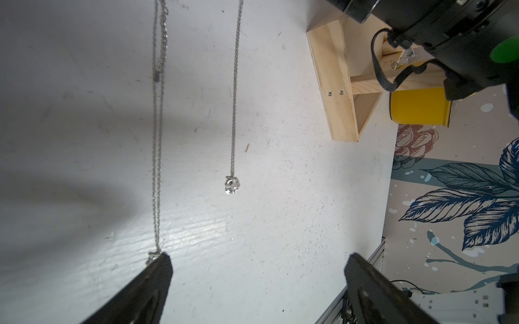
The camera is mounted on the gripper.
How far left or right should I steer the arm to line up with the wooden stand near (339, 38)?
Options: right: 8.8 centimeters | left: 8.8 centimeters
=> right: 8.8 centimeters
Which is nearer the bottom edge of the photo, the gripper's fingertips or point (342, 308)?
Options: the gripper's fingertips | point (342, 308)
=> point (342, 308)
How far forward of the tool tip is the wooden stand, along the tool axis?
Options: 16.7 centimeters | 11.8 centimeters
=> 16.7 centimeters
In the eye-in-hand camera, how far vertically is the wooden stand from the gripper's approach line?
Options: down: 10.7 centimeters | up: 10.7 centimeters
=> up: 10.7 centimeters
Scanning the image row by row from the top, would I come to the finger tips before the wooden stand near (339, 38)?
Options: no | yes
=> no
